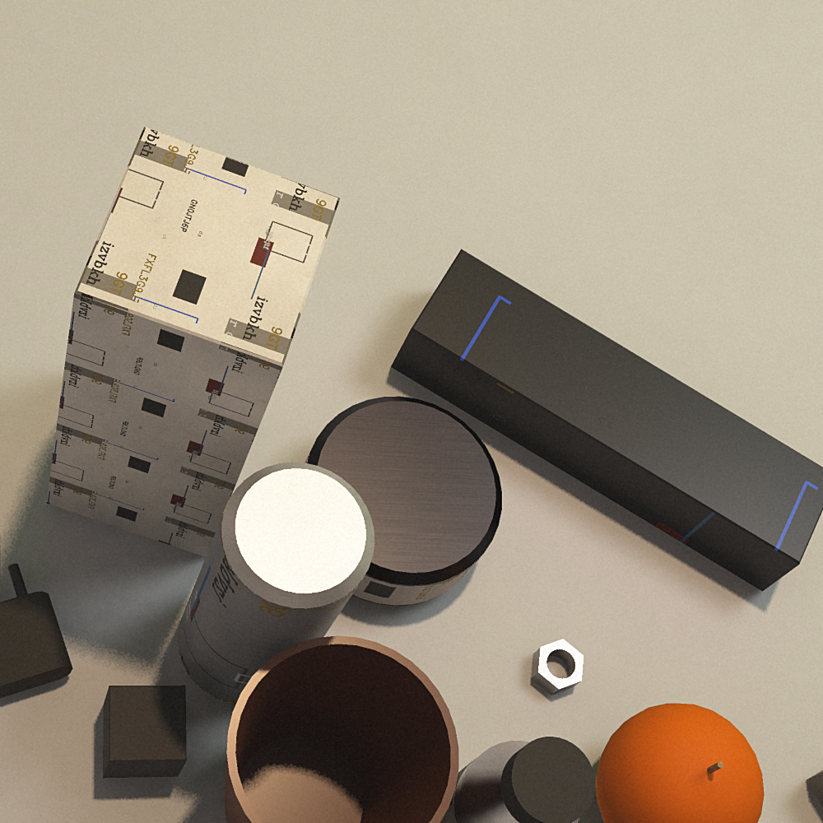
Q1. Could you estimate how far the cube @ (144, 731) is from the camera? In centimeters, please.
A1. 62.2 centimetres.

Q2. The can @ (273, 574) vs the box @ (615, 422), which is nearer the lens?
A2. The can.

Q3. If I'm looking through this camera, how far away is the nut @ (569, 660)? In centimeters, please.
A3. 70.2 centimetres.

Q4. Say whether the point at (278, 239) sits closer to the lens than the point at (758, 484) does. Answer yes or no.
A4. Yes.

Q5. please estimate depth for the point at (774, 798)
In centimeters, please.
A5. 70.5 centimetres.

